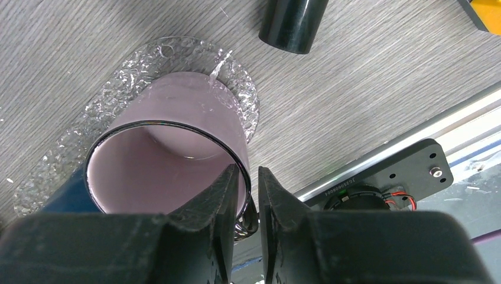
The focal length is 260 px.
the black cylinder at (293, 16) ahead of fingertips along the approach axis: 6.9 cm
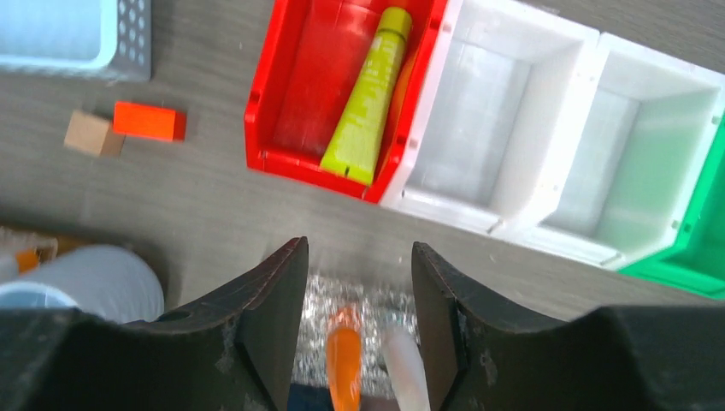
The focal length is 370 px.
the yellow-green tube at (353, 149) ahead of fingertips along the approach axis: 15.2 cm
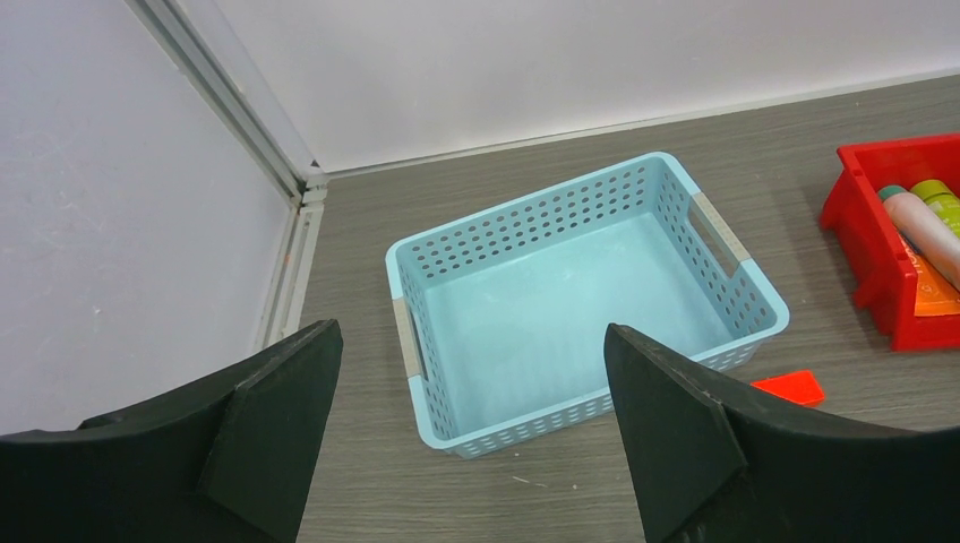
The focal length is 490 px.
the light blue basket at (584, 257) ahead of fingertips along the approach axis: 26.6 cm
